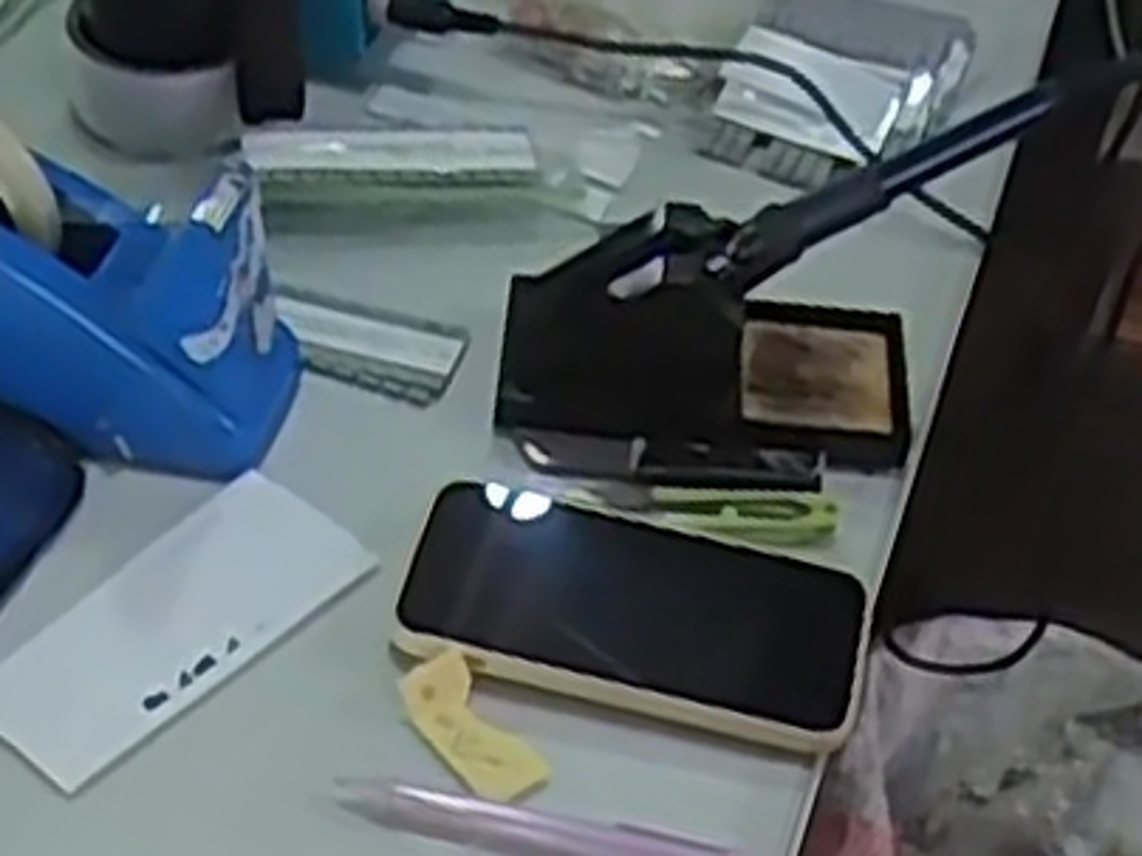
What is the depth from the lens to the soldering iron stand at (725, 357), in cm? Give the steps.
Edge pixels: (500, 349), (902, 342)
Actual span across the view ~ 15.2 cm
Span in the image = sqrt((902 - 500)**2 + (349 - 342)**2) = 402 px
Focal length ~ 1770 px
Depth = focal length * actual span / span in the image = 1770 * 15.2 / 402 = 66.9 cm
